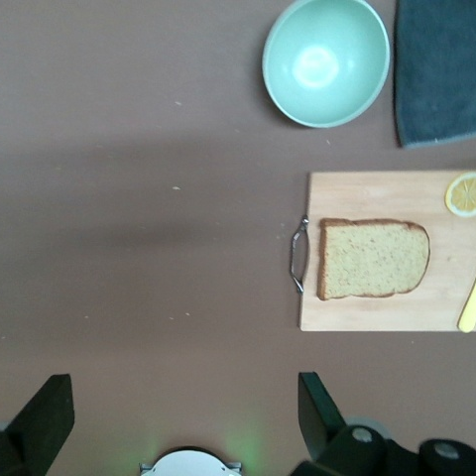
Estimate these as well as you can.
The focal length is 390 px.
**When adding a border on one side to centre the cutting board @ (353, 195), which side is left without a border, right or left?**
left

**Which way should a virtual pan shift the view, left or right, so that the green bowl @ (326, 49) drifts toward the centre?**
right

